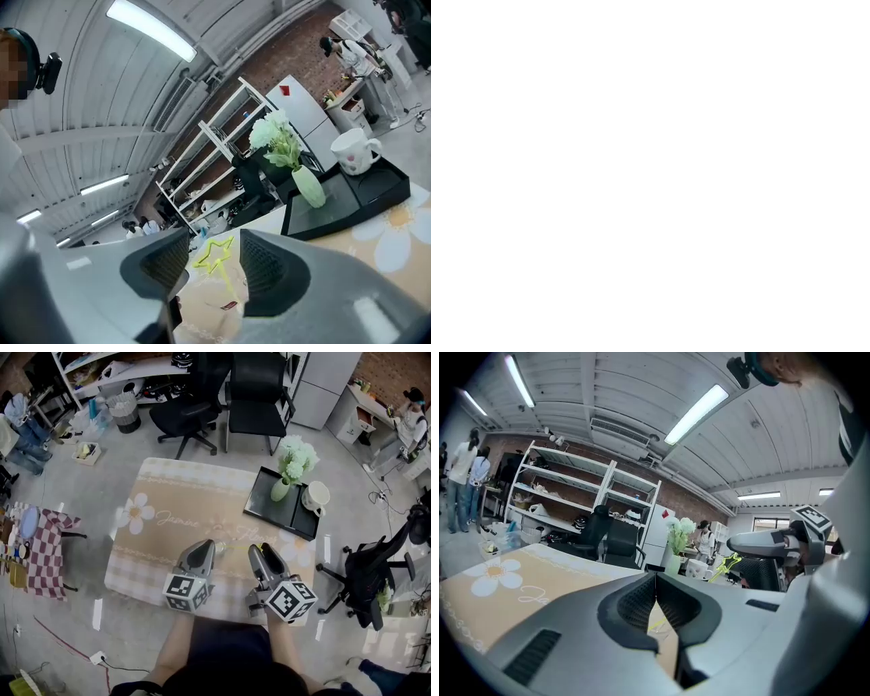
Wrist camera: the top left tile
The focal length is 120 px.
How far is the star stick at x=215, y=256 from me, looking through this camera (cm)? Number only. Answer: 43.0
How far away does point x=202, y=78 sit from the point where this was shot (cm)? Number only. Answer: 190.5
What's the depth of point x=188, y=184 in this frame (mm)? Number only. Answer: 2926
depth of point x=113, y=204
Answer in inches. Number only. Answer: 154.3
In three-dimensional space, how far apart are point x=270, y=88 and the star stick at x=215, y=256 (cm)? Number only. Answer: 267.8
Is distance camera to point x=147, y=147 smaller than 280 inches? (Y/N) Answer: Y
